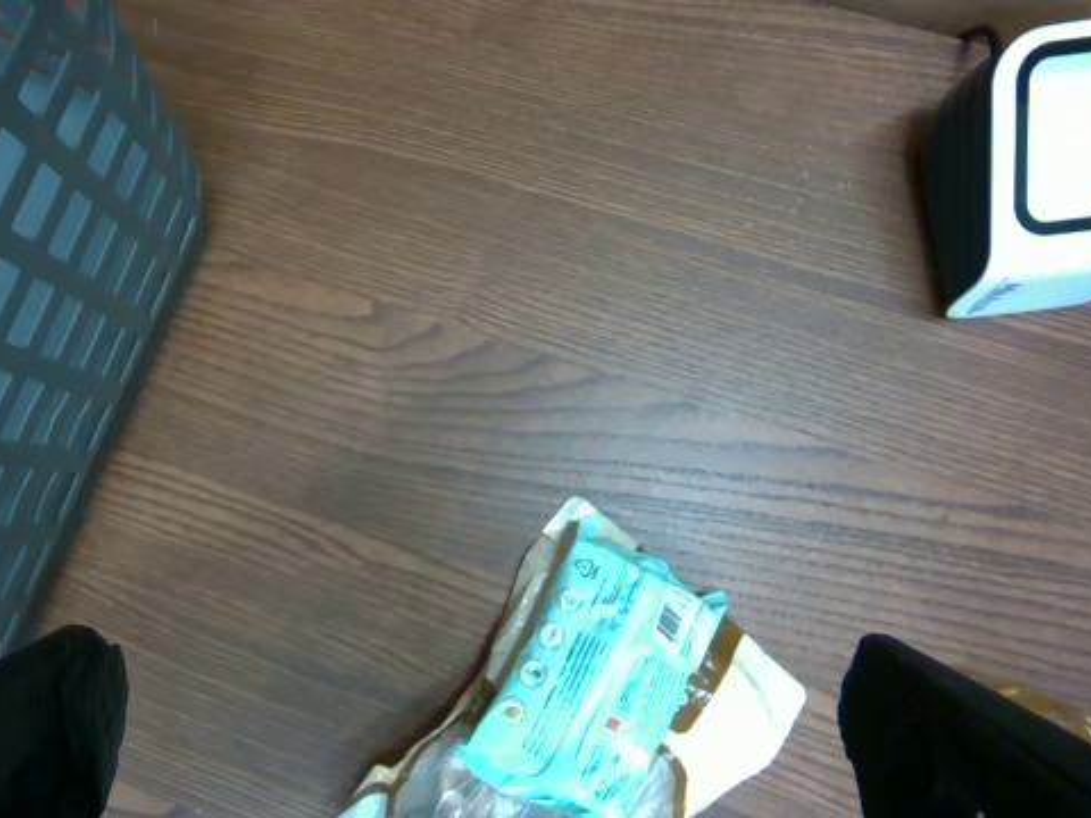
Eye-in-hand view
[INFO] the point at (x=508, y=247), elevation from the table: 0.0 centimeters
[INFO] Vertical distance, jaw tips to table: 30.0 centimeters
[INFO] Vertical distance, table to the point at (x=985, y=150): 6.9 centimeters
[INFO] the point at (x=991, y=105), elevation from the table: 7.9 centimeters
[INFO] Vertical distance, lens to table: 39.9 centimeters
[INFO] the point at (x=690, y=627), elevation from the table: 3.2 centimeters
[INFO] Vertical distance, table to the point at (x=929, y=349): 0.0 centimeters
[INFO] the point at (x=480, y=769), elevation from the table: 4.2 centimeters
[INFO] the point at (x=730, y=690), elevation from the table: 1.7 centimeters
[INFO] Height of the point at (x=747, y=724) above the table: 1.6 centimeters
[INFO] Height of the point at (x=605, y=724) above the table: 5.1 centimeters
